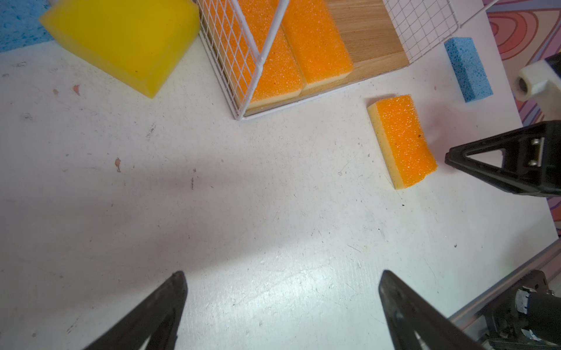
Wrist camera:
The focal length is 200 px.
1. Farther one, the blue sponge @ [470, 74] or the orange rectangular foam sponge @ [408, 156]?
The blue sponge
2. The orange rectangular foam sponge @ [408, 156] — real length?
Roughly 11.4 cm
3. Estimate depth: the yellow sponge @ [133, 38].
Roughly 15.3 cm
